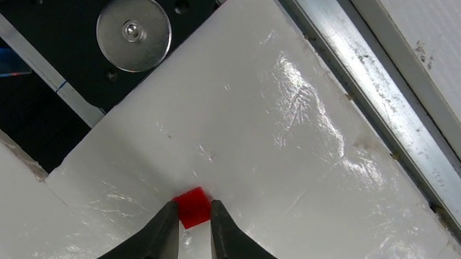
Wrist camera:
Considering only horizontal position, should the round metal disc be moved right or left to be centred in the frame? Right
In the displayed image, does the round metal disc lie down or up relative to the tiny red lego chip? Up
